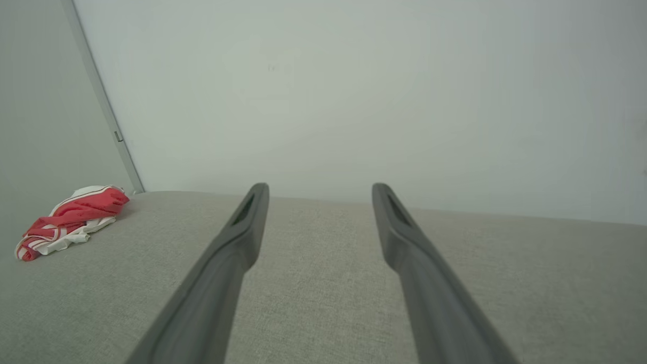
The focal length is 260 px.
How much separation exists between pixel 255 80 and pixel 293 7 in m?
0.189

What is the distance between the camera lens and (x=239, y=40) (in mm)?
616

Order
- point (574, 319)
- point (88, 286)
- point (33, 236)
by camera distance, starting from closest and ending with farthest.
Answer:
point (574, 319) < point (88, 286) < point (33, 236)

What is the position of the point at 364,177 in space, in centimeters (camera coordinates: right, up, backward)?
(10.2, 1.1, -65.8)

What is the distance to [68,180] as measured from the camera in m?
0.745

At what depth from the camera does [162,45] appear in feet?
2.257

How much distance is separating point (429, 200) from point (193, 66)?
2.328 ft

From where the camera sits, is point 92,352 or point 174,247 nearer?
point 92,352

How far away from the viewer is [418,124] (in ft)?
1.854

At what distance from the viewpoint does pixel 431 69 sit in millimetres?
516

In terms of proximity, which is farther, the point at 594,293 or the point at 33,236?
the point at 33,236

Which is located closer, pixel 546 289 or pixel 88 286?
pixel 546 289

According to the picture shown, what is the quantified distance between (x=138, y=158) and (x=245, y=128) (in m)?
0.506

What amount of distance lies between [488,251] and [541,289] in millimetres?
68

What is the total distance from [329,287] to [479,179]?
456 millimetres

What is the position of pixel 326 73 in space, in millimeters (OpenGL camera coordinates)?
(6, 247, -583)

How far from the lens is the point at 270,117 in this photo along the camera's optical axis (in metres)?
0.672

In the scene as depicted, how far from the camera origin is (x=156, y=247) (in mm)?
386

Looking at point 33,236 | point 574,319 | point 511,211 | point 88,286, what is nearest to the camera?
point 574,319

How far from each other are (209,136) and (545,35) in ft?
2.659

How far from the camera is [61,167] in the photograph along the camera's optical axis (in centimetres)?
72.4

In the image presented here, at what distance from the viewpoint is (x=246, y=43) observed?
0.613 meters

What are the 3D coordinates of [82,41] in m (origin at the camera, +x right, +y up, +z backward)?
(-0.759, 0.441, -0.750)
